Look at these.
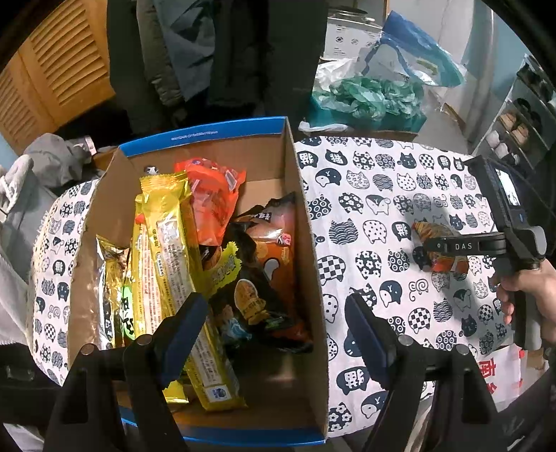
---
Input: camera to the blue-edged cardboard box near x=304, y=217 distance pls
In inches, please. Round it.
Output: 7
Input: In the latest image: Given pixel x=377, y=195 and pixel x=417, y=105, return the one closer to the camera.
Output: pixel x=377, y=195
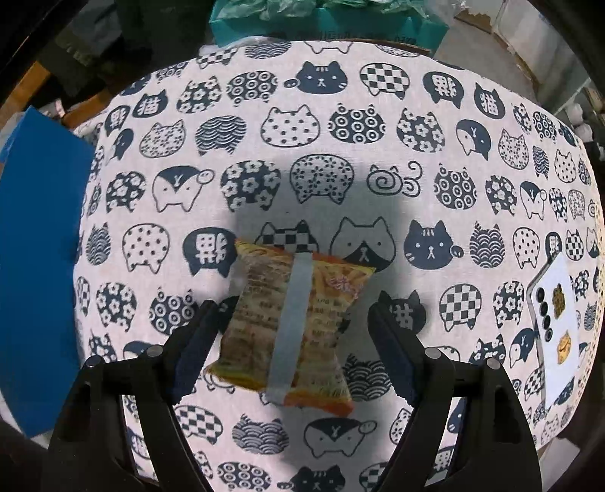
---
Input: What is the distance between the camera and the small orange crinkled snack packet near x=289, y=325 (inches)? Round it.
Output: 4
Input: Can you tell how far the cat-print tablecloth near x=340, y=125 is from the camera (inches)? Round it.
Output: 6
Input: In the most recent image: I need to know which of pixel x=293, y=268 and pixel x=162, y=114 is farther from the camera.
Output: pixel x=162, y=114
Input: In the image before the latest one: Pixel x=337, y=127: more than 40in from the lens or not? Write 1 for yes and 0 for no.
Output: 0
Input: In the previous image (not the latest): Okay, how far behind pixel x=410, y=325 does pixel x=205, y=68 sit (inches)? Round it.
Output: 8
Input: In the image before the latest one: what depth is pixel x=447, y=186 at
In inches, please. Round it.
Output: 13
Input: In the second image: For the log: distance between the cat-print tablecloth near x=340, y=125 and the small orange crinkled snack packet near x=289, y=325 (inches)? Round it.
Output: 5
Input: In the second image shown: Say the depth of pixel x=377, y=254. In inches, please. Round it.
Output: 5
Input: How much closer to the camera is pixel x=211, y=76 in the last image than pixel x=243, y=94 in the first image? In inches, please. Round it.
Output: 13
